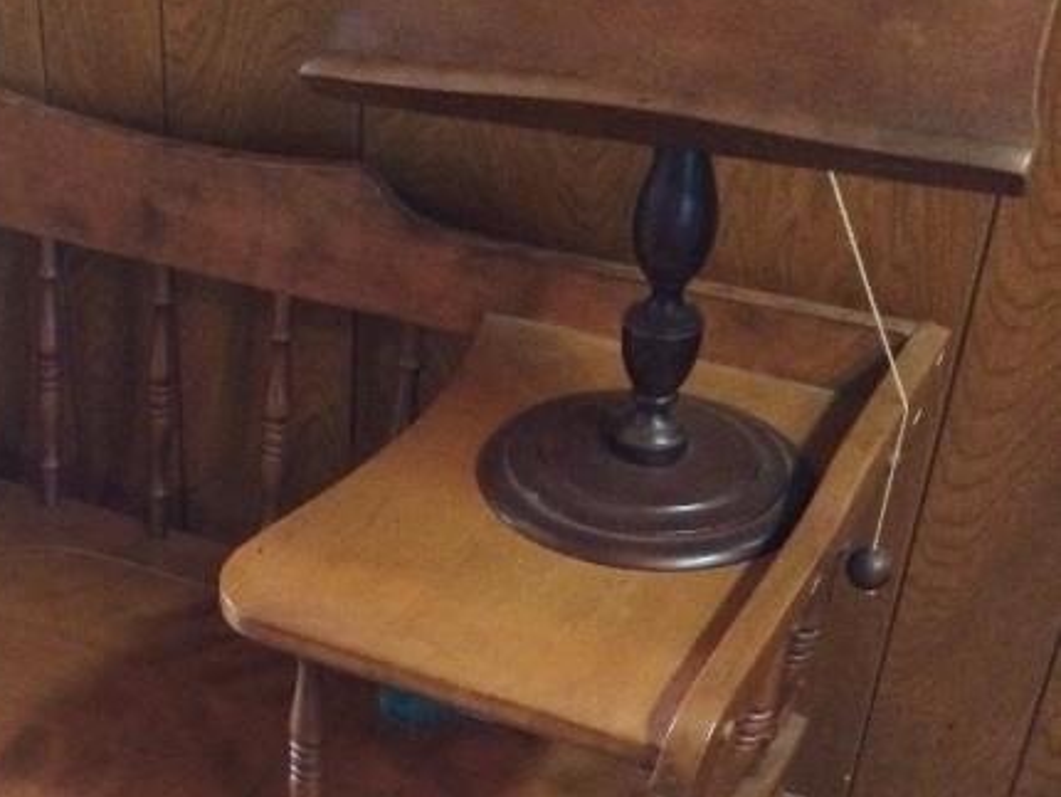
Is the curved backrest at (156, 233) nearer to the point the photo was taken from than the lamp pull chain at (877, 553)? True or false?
false
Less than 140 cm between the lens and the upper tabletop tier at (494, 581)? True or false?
false
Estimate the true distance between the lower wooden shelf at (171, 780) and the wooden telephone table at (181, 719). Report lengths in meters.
Close to 0.070 m.
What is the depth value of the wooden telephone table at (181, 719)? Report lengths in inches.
Approximately 82.7 in.
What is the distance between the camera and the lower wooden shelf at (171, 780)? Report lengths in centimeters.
The lower wooden shelf at (171, 780) sits about 204.8 cm away.
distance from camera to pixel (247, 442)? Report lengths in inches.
Pixel (247, 442) sits about 89.0 in away.
